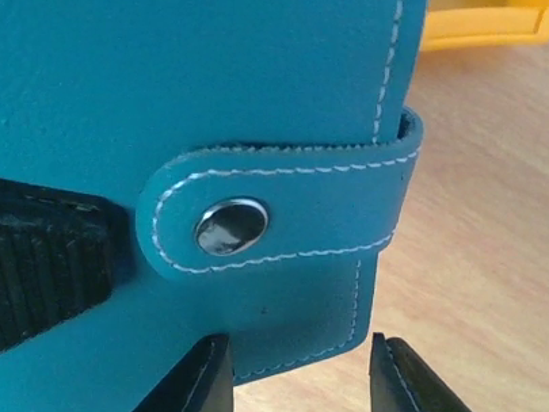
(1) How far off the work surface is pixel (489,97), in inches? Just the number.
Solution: 0.0
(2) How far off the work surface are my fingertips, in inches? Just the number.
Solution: 10.9
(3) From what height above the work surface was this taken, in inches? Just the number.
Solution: 14.8
